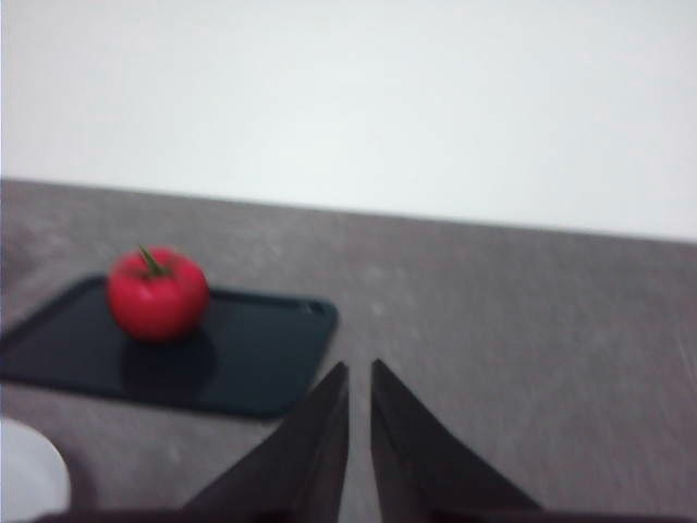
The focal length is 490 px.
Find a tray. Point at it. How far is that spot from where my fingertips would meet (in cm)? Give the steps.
Where the fingertips would meet: at (361, 377), depth ≈ 12.3 cm
Tray: at (251, 354), depth ≈ 41.0 cm
Ahead = object depth - fingertip depth = 41.0 - 12.3 = 28.7 cm
Right of the fingertips ≈ -9.0 cm
Down from the fingertips ≈ 5.0 cm
Distance = sqrt(ahead^2 + right^2 + down^2) = sqrt(28.7^2 + (-9.0)^2 + 5.0^2) = 30.5 cm
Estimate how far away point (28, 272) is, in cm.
52.4
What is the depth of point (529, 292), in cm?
54.3
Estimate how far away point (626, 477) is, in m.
0.321
